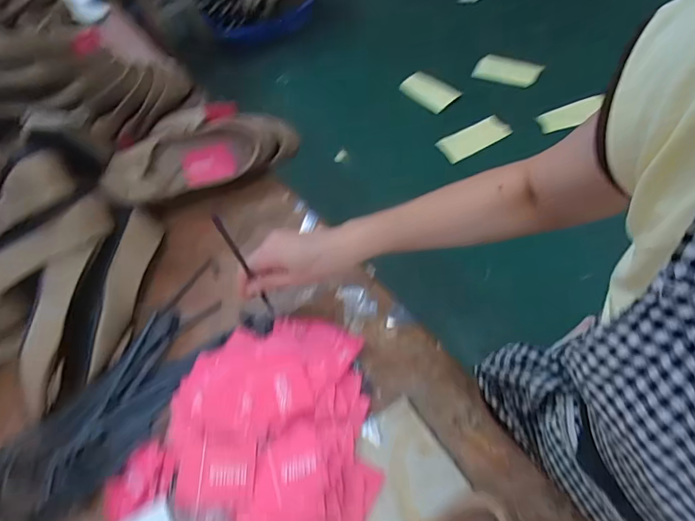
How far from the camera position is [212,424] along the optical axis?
44.0 centimetres

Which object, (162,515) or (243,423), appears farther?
(243,423)

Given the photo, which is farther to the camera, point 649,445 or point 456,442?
point 456,442

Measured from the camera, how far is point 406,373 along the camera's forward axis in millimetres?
471

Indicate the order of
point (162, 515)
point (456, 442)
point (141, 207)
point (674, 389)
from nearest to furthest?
point (674, 389) → point (162, 515) → point (456, 442) → point (141, 207)

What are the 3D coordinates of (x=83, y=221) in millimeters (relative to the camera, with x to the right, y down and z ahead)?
(-349, -52, 566)

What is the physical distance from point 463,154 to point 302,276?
1.55 metres

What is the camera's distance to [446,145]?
1.84m

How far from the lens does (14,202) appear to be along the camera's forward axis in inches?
21.24

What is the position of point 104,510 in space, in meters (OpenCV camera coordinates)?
(-0.253, 0.260, 0.446)

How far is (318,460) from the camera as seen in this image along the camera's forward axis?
417 mm

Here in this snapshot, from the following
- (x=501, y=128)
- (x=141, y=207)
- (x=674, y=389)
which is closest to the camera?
(x=674, y=389)

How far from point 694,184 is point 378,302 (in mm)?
362

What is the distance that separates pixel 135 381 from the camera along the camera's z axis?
52.9cm

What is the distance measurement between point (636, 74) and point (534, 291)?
3.734ft

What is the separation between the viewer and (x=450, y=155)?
186.7 centimetres

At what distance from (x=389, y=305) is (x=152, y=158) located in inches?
16.77

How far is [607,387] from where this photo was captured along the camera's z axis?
28.6 cm

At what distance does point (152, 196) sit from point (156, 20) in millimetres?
2130

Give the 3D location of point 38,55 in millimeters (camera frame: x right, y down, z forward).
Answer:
(-469, -312, 650)

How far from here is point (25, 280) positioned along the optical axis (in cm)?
55.6

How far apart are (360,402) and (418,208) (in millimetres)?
218

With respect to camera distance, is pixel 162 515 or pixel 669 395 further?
pixel 162 515
